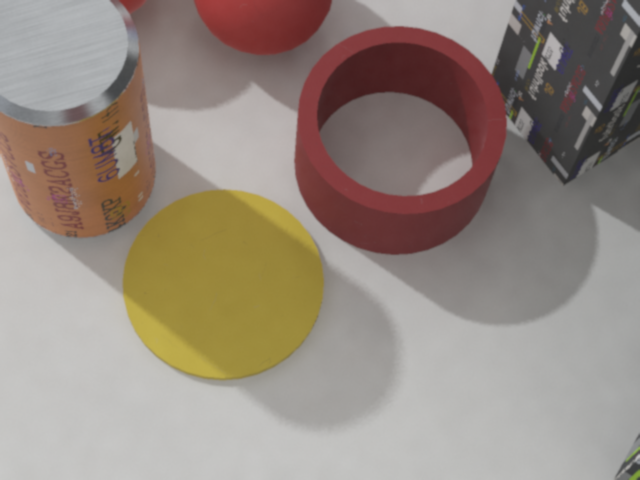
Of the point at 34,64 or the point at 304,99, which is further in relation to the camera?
the point at 304,99

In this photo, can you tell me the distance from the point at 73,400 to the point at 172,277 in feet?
0.230

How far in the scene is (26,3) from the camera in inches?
22.19

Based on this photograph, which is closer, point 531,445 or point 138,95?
point 138,95

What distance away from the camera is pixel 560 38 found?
60.4 cm

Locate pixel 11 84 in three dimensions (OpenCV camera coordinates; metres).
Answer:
(-0.118, -0.059, 0.550)

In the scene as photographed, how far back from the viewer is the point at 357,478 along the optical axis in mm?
622

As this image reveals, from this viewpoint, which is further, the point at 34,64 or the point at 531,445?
the point at 531,445

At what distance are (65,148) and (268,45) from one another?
0.444 ft

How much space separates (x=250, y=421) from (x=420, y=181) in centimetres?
14.1

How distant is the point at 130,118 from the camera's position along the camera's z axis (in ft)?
1.901

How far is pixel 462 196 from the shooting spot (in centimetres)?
62.3

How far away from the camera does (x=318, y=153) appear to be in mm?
627

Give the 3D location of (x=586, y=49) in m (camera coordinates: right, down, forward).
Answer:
(0.109, -0.078, 0.590)

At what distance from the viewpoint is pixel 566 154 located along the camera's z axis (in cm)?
65.8

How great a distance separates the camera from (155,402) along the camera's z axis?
2.070 feet

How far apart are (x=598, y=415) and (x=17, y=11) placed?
30.4 centimetres
